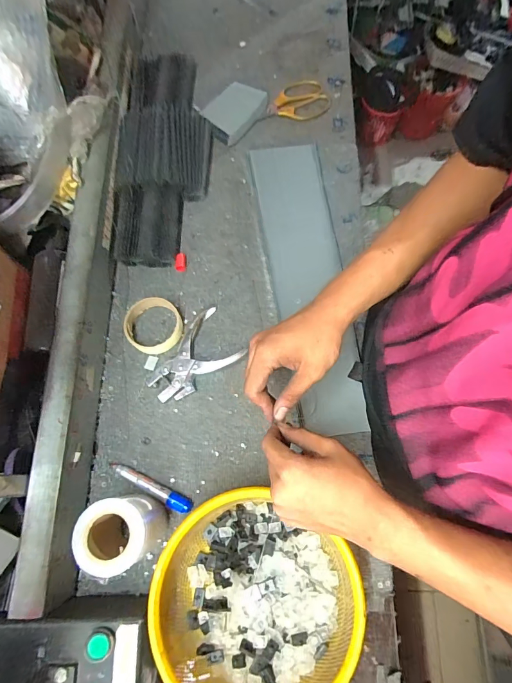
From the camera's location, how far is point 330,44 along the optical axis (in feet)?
2.533

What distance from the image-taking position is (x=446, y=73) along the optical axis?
155.9 cm

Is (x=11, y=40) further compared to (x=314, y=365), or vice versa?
(x=11, y=40)

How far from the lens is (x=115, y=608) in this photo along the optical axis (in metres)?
0.439

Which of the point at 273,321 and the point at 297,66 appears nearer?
the point at 273,321

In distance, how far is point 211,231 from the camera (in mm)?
637

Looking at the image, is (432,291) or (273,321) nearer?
(432,291)

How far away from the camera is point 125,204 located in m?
0.611

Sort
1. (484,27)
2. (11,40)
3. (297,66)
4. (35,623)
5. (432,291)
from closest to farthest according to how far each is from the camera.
(432,291)
(35,623)
(11,40)
(297,66)
(484,27)

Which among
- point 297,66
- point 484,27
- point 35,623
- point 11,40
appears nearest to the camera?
point 35,623

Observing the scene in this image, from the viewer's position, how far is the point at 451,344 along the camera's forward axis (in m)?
0.272

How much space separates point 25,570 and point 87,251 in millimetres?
418

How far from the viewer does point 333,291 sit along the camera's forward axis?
40.4 cm

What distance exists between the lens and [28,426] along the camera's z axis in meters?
0.495

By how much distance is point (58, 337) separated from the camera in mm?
506

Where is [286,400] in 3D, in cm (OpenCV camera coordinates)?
(3.4, 6.8, 40.2)

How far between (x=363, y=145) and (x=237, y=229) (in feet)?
4.431

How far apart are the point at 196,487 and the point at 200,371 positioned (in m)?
0.165

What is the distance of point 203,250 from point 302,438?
0.383 meters

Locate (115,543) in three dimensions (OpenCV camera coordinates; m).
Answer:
(-0.154, 0.222, 0.383)

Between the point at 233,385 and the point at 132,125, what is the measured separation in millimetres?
475

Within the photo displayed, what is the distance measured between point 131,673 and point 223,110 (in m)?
0.871

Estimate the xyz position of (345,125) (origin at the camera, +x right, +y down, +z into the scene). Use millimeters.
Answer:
(167, -395, 704)
